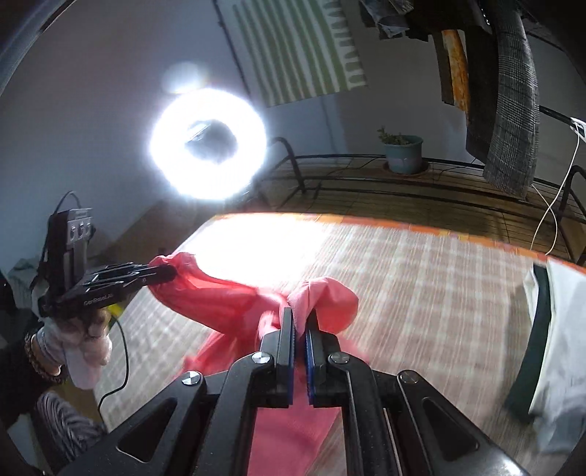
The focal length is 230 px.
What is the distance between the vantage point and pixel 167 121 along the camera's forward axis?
0.407 meters

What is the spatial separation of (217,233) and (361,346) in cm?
43.2

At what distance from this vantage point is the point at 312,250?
37.5 cm

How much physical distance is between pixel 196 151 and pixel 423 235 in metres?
0.521

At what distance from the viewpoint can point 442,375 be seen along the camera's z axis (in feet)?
0.559

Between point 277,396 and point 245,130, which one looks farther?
point 245,130

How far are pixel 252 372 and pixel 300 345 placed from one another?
0.039 meters

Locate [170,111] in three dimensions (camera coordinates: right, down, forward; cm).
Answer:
(-29.3, -33.9, 39.8)

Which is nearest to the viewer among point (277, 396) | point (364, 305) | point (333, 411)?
point (277, 396)

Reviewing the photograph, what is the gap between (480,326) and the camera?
0.185 m

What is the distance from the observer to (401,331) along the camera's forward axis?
22.6 cm

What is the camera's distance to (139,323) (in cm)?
41.9

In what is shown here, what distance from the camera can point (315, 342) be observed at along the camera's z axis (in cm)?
9.0

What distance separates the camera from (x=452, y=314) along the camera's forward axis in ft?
0.699

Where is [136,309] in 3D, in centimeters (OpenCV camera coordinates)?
(-40.1, 14.4, 46.2)

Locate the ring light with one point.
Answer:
(209,143)

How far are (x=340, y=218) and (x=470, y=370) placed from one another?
0.338 m

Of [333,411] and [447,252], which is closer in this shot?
[333,411]
